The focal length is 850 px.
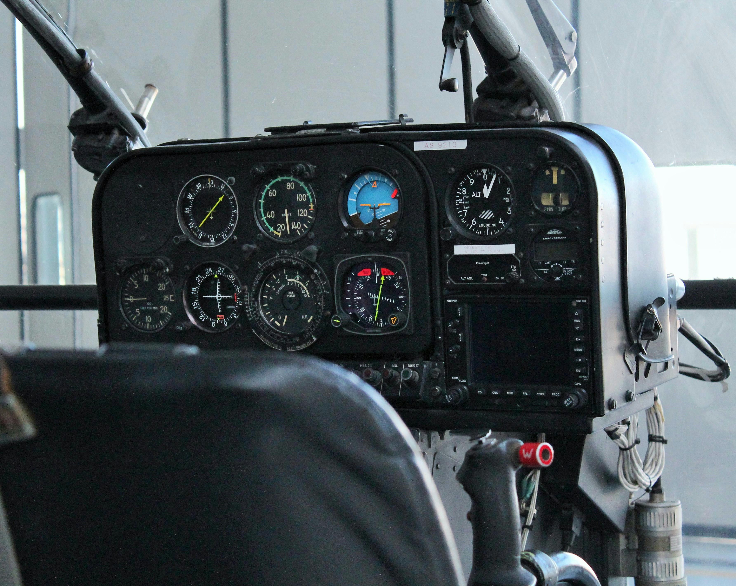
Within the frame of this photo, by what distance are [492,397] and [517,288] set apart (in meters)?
0.25

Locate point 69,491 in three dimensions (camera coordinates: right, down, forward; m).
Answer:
(-0.24, 0.16, 0.67)

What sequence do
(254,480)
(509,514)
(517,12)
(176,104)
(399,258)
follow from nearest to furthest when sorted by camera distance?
(254,480), (509,514), (399,258), (517,12), (176,104)

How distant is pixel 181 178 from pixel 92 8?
176 cm

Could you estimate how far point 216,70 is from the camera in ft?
10.8

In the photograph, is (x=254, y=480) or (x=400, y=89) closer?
(x=254, y=480)

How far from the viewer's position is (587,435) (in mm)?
2053

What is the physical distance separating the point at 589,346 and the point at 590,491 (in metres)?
0.49

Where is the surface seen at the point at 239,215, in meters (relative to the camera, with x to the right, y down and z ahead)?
(-0.32, -0.19, 2.11)

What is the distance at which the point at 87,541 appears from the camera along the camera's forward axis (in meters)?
0.69

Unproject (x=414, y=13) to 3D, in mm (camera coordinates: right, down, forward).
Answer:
(163, -981, 2969)

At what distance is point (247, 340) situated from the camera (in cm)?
212

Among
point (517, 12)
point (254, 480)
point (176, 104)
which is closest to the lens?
point (254, 480)

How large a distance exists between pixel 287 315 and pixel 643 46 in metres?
1.47

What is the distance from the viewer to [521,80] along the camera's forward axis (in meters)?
2.13

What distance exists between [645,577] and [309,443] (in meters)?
1.78

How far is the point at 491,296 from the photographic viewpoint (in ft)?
6.20

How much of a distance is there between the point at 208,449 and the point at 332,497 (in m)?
0.10

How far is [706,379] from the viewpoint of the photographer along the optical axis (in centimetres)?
230

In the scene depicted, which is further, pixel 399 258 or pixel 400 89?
pixel 400 89

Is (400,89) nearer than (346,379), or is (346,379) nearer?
(346,379)

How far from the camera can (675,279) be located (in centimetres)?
219

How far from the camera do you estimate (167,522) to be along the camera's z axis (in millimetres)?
660
